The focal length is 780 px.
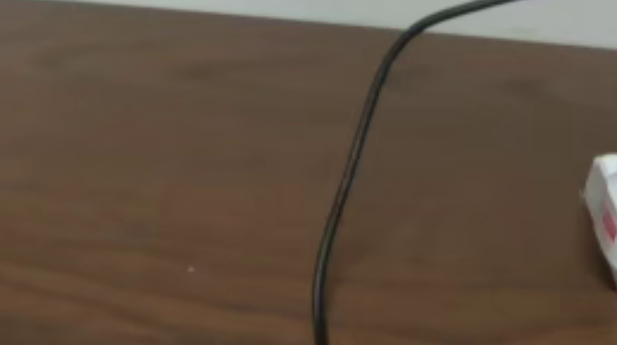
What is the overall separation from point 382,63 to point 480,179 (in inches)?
5.58

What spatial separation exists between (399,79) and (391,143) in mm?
87

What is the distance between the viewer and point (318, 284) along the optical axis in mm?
352

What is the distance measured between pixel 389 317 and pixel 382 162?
12.3cm

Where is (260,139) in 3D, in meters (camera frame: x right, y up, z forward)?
(-0.028, 0.020, 0.456)

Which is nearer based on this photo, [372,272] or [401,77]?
[372,272]

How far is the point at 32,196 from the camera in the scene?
1.315 feet

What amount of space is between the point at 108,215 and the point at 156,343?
9.4cm

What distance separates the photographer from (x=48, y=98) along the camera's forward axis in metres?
0.49

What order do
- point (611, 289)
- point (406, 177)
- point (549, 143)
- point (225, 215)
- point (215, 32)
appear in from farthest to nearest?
1. point (215, 32)
2. point (549, 143)
3. point (406, 177)
4. point (225, 215)
5. point (611, 289)

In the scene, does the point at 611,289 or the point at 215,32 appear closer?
the point at 611,289

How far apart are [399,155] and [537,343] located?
0.493 ft

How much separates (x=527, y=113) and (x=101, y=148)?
0.872 ft

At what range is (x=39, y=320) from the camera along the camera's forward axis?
328mm

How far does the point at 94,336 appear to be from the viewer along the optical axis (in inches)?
12.72

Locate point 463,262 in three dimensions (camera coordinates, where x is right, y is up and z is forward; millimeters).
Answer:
(73, -43, 369)

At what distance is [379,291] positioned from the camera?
35.2 centimetres

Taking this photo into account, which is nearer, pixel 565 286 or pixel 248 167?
pixel 565 286

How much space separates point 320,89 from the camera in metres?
0.51

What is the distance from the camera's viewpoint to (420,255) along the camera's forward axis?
1.225 ft

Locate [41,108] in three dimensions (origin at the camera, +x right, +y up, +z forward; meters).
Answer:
(-0.166, 0.040, 0.477)

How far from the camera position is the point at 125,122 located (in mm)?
467

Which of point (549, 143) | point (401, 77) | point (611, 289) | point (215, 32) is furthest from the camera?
point (215, 32)
